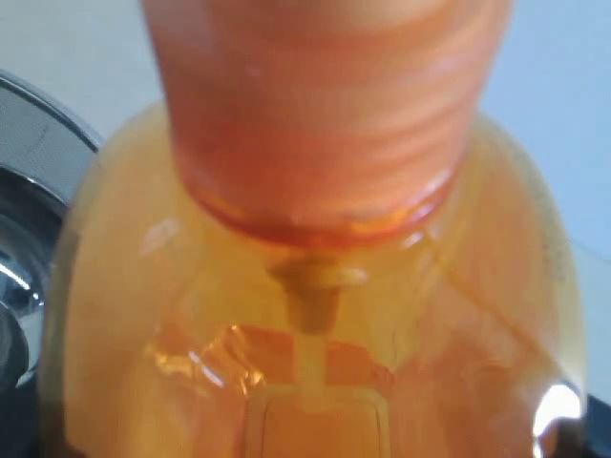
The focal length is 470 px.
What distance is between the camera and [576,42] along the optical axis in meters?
0.345

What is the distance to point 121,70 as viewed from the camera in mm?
334

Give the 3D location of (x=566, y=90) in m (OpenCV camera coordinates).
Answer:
(0.207, -0.093, 0.376)

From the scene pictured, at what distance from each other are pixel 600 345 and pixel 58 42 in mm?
462

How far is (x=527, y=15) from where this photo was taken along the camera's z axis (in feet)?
1.118

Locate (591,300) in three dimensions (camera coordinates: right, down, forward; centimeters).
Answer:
(24.3, 7.9, 40.3)

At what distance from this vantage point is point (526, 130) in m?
0.413

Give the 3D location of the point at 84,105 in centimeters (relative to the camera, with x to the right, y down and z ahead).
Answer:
(-14.2, -6.6, 30.5)

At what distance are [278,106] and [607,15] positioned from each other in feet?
0.767

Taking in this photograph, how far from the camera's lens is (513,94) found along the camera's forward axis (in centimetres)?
39.1

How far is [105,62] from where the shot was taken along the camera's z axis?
1.089 feet

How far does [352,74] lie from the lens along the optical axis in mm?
349

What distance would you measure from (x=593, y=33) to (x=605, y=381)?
0.255 m

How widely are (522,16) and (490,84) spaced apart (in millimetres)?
59

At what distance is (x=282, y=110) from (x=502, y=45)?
176mm

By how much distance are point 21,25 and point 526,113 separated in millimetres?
389

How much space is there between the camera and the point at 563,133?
40.5 centimetres

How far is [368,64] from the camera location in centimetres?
34.9
